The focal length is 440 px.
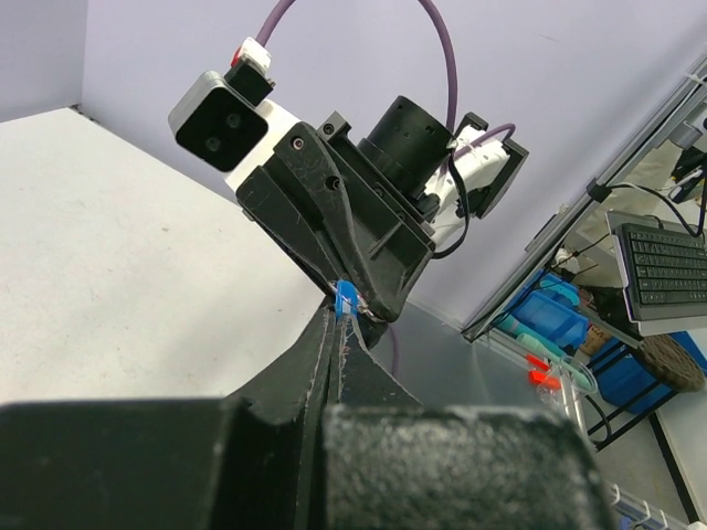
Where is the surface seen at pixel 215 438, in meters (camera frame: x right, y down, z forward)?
(-0.011, 0.014, 0.035)

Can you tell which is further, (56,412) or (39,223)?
(39,223)

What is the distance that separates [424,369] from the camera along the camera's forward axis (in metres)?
0.826

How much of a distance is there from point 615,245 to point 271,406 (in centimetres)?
70.5

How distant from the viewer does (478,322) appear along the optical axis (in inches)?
36.86

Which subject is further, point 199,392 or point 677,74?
point 677,74

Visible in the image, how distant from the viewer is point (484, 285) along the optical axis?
918 mm

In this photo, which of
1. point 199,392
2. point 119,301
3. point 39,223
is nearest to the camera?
point 199,392

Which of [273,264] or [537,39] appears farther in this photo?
[273,264]

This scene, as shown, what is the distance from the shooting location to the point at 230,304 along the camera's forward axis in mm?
731

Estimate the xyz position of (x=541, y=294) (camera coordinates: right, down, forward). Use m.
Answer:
(0.489, 0.062, 1.111)

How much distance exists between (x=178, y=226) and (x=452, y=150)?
642 millimetres

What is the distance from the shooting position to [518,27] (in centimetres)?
67.5

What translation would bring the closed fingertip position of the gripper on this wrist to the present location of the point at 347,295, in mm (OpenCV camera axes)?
(4, -8, 8)

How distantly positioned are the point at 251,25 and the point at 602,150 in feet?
2.179

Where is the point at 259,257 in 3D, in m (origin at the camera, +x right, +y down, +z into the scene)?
(-0.180, -0.024, 0.850)

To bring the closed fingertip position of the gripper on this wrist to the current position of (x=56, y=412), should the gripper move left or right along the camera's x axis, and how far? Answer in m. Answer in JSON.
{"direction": "left", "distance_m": 0.018}

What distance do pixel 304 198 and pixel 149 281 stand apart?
554mm

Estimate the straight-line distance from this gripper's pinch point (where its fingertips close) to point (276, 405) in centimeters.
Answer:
7.7

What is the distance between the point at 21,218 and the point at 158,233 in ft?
0.659

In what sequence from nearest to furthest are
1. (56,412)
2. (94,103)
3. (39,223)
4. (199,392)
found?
(56,412) → (199,392) → (39,223) → (94,103)

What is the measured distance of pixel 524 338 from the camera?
3.474 ft

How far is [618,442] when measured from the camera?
7.367 feet

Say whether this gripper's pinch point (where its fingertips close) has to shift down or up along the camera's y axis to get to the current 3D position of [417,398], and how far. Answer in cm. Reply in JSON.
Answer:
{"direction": "down", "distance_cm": 20.8}

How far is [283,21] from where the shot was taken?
779mm

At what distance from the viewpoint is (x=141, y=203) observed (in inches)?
32.15

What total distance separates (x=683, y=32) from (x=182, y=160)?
0.943 meters
